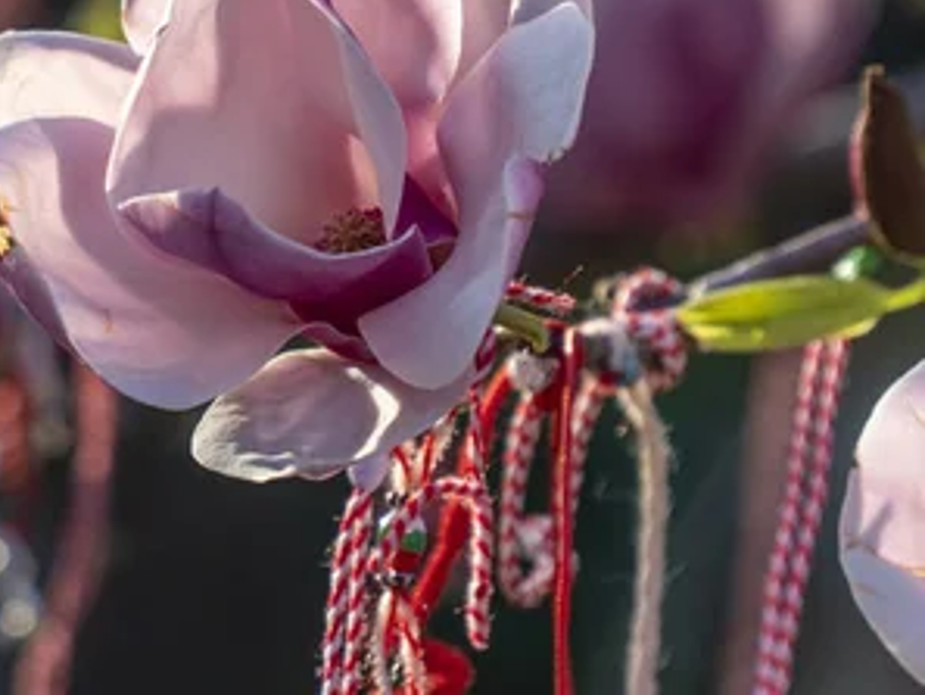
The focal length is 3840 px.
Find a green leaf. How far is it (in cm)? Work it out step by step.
Pixel: (783, 313)
Edges: (680, 325), (895, 300)
Apparent span = √((895 − 680)² + (325 − 300)²) = 216 px
Real span ≈ 3.6 cm
Distance from the camera = focal length × real span / apparent span = 3840 × 3.6 / 216 = 64.0 cm
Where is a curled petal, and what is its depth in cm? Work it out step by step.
Pixel: (490, 191)
Edges: (412, 381), (565, 4)
Apparent span = √((565 − 412)² + (381 − 4)²) = 407 px
Real span ≈ 6.1 cm
Distance from the camera = focal length × real span / apparent span = 3840 × 6.1 / 407 = 57.6 cm
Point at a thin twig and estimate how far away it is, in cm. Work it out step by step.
Pixel: (789, 257)
Edges: (692, 291), (864, 229)
Apparent span = √((864 − 692)² + (291 − 229)²) = 183 px
Real span ≈ 3.1 cm
Distance from the camera = focal length × real span / apparent span = 3840 × 3.1 / 183 = 65.0 cm
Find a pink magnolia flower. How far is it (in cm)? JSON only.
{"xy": [284, 132], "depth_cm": 61.8}
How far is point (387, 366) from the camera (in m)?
0.58
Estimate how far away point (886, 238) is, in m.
0.64
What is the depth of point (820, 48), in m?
0.97
